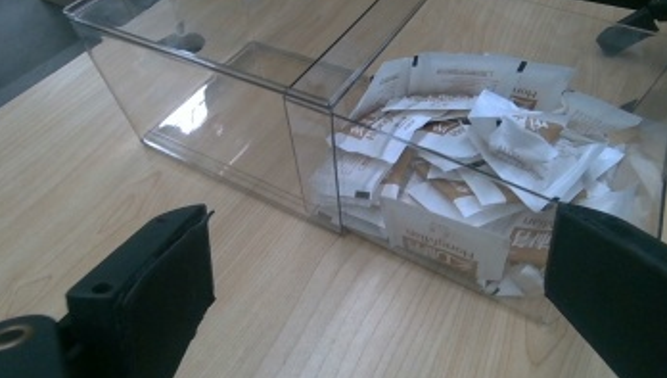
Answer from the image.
dist pixel (416, 284) to pixel (263, 150) in inches? No need to be exact. Use a full sentence.
Answer:
The direct distance between pixel (416, 284) and pixel (263, 150) works out to 5 inches.
how far away is pixel (16, 192) from pixel (255, 359)
Use inches. No need to be exact. Use a full sentence.
Answer:
The segment joining pixel (255, 359) and pixel (16, 192) has a length of 9 inches.
Depth to pixel (489, 12), please. Use inches. No need to be exact. Use a full sentence.
Answer:
In this image, the depth of pixel (489, 12) is roughly 10 inches.
Need depth of pixel (16, 192) from the camera. Use inches. No need to be exact. Use a full sentence.
Answer:
The camera depth at pixel (16, 192) is 12 inches.
Find the distance between pixel (374, 129) and the camera. Use inches. No need to be exact. Use a full sentence.
Answer:
In this image, the depth of pixel (374, 129) is roughly 9 inches.
Give me the range from the camera to pixel (104, 48). Use inches. No need to be exact. Use a full sentence.
Answer:
The camera sees pixel (104, 48) at a depth of 10 inches.
pixel (255, 359) further than 20 inches from cam
Reply YES or NO.
Answer:
NO
